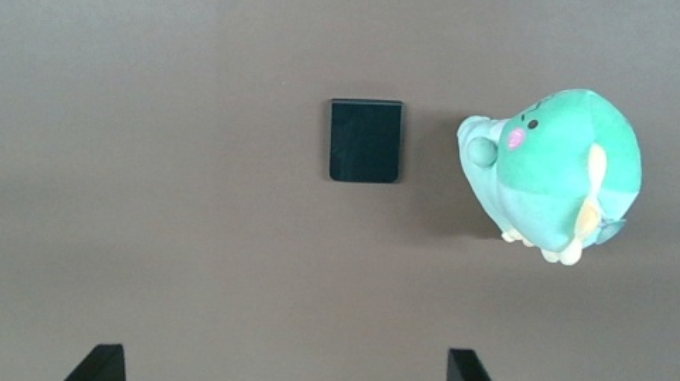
Q1. Compute the x-y correction (end-effector frame, no approach) needed to point the gripper at the plush seen at [557, 172]. Report lengths in centimetres.
A1. right: 17.8 and up: 2.6

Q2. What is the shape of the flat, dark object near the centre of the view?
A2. Rectangular

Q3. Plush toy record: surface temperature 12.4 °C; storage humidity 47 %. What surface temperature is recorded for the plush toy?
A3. 12.4 °C

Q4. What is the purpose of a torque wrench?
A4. A torque wrench is used to tighten a fastener to a specified torque.

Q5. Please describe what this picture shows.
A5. A dark rectangular object and a turquoise plush toy with a pink cheek rest on a plain greyish-brown surface, with two dark gripper tips visible at the bottom edge.

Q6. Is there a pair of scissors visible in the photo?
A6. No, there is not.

